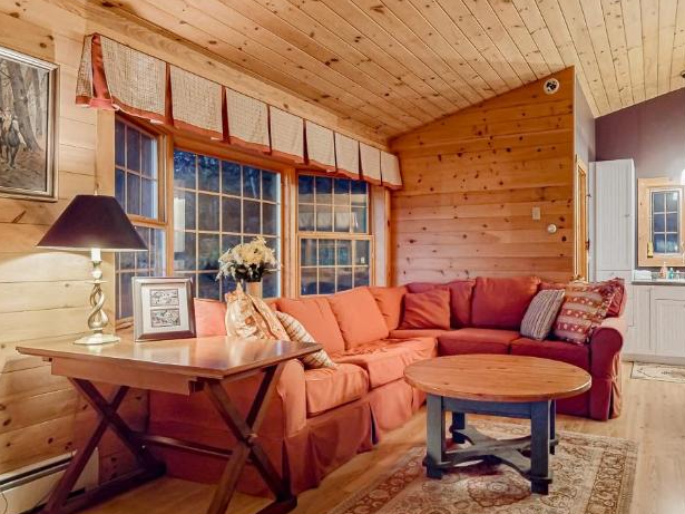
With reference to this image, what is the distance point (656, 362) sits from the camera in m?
5.14

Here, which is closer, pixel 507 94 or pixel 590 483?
pixel 590 483

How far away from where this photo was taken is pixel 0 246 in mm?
2444

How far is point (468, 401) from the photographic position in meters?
2.59

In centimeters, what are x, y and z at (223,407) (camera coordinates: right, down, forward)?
(-44, 56, 203)

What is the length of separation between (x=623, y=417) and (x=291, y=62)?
3398mm

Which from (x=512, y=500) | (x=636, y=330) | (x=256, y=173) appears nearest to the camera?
(x=512, y=500)

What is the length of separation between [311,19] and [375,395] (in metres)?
2.30

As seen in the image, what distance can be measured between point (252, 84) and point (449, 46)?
4.79ft

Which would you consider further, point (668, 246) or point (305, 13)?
point (668, 246)

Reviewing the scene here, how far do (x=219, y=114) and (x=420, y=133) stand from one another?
2.60 m

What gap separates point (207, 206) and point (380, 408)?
6.04ft

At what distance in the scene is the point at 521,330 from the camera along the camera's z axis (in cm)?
411

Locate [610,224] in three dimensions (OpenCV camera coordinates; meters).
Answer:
(3.05, -0.37, 5.63)

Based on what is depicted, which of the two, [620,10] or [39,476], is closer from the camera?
[39,476]

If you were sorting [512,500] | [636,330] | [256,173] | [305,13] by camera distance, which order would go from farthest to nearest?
[636,330] → [256,173] → [305,13] → [512,500]

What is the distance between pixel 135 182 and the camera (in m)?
3.28

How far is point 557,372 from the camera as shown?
2.58 meters

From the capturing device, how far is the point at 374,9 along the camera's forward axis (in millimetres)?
3201

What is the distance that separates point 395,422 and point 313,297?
1069 millimetres

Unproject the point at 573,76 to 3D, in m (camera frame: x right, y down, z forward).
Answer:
(2.14, -1.67, 4.66)

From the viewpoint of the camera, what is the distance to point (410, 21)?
3.41m

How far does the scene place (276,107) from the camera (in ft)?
13.1
